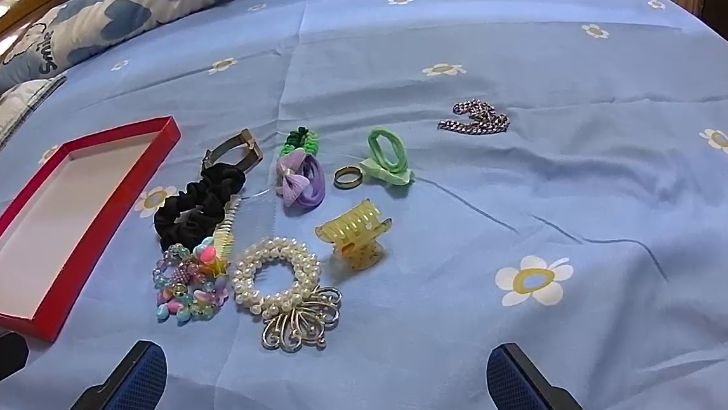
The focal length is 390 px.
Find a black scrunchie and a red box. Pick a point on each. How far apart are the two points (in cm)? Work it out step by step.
Black scrunchie: pixel (190, 216), depth ≈ 28.8 cm
Red box: pixel (24, 282), depth ≈ 30.4 cm
Offset in the image plane ≈ 20.5 cm
Depth offset = 30.4 - 28.8 = 1.6 cm
Distance = √(offset in the image plane² + depth offset²) = √(20.5² + 1.6²) = 20.6 cm
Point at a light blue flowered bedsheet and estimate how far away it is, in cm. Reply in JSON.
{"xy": [638, 233], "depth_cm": 19.7}
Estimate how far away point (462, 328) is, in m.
0.193
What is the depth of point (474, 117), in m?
0.336
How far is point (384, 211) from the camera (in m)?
0.273
